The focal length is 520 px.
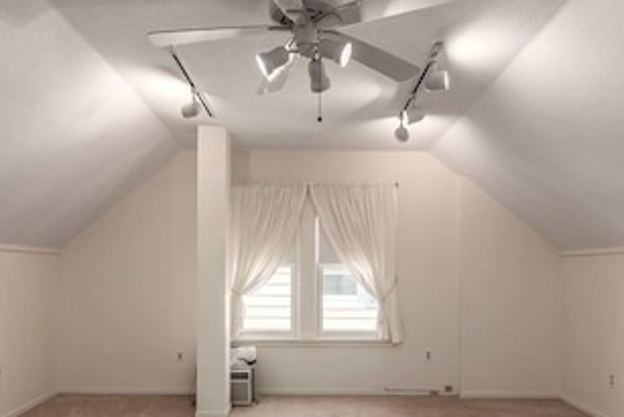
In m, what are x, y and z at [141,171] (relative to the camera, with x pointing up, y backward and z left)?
(0.34, -5.54, 1.81)

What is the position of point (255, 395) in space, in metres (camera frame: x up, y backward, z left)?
(-2.02, -5.29, 0.61)

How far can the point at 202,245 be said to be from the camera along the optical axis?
4.71 metres

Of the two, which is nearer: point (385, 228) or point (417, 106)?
point (417, 106)

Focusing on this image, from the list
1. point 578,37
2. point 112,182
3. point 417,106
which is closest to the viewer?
point 578,37

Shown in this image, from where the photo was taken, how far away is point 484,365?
553 cm

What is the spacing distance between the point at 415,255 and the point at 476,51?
2.89 m

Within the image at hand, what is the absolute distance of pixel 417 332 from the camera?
18.5 ft

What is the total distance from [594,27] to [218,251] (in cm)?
327

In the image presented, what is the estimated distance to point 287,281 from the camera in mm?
5743

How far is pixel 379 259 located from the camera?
5660 mm

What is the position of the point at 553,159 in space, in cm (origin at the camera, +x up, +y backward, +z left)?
(34, -410, -186)

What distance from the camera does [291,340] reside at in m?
5.59

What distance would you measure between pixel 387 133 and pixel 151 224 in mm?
2763

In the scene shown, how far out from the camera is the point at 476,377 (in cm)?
551

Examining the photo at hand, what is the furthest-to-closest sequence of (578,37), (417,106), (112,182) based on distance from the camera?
1. (112,182)
2. (417,106)
3. (578,37)

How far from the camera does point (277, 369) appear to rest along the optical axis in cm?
555

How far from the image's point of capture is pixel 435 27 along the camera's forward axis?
2969mm

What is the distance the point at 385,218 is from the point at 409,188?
455 mm

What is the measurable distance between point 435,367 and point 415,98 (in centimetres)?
303

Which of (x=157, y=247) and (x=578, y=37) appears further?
(x=157, y=247)

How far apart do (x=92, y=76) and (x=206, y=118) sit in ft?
4.33

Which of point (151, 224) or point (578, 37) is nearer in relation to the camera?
point (578, 37)
